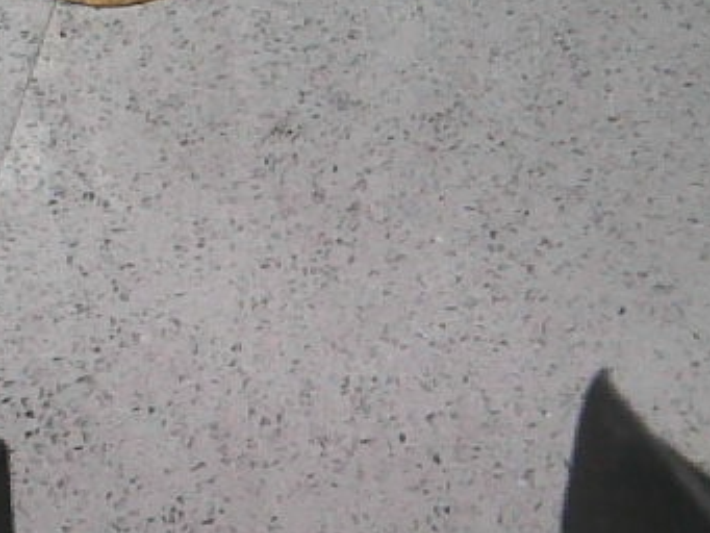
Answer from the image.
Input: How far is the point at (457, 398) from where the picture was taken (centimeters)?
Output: Roughly 28.1 centimeters
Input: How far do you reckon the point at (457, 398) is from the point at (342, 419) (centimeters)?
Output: Roughly 3.2 centimeters
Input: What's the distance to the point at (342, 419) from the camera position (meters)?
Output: Roughly 0.275 meters
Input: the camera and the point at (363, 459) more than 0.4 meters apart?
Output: No
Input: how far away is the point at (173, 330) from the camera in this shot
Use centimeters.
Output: Roughly 28.3 centimeters
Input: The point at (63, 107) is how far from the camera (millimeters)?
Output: Roughly 318 millimeters
